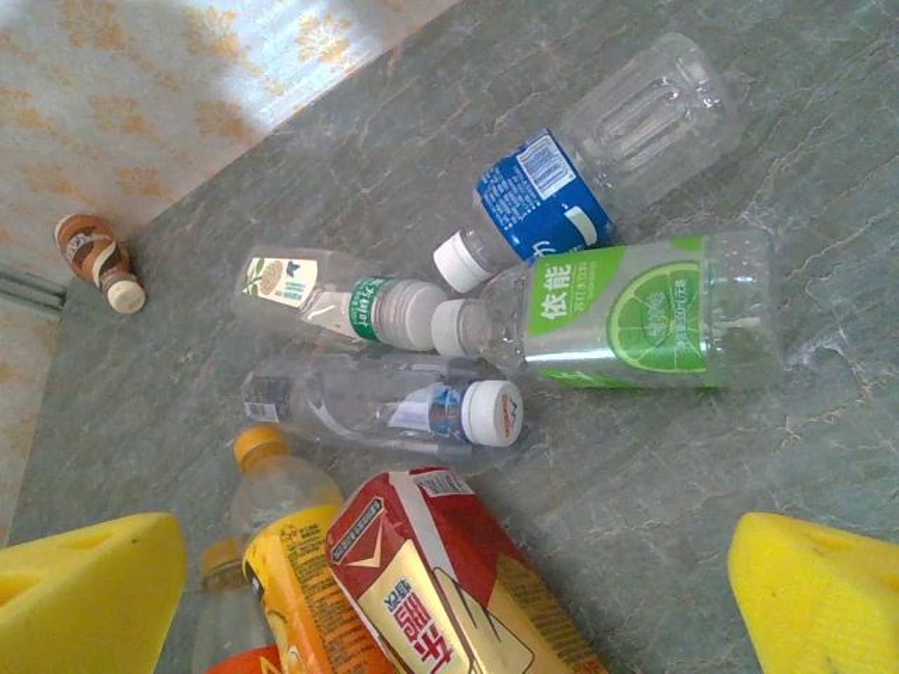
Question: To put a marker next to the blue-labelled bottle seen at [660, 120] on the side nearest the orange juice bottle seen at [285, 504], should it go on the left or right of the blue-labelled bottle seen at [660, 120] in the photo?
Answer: left

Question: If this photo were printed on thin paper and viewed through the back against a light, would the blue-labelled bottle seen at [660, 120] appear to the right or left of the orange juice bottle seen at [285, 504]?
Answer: left

